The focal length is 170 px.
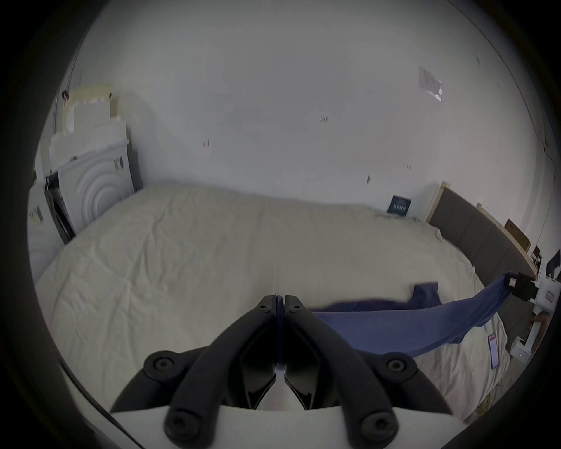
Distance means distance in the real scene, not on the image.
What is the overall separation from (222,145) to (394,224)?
1.066 m

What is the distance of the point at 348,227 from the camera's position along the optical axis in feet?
2.276

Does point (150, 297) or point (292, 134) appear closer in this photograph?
point (150, 297)

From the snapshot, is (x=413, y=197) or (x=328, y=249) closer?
(x=328, y=249)

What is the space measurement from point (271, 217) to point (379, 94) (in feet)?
2.937

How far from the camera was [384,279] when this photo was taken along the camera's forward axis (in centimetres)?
44.8

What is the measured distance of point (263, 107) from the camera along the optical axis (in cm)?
71.4

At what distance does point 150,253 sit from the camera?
415 mm

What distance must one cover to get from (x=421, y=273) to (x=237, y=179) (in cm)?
103.0

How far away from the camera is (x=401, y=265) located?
0.505 metres

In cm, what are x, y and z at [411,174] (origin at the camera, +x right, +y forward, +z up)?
(84.3, 82.3, 32.4)

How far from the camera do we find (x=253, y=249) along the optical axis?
20.20 inches

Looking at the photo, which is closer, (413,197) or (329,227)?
(329,227)

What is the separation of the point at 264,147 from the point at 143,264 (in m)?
0.776

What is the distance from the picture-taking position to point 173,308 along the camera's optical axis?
0.298m

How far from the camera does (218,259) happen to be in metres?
0.454

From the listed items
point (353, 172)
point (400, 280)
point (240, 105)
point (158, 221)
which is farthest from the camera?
point (353, 172)

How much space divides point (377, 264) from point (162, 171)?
1336 mm

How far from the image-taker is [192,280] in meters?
0.374

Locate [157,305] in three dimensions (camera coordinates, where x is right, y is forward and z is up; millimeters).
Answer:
(-294, 292, -191)

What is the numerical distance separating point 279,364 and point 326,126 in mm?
929

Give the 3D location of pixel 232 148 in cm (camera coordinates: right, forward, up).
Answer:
(-27.2, 84.1, 42.9)

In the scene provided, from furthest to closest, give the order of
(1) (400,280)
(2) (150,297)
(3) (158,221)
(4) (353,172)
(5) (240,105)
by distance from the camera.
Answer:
(4) (353,172)
(5) (240,105)
(3) (158,221)
(1) (400,280)
(2) (150,297)
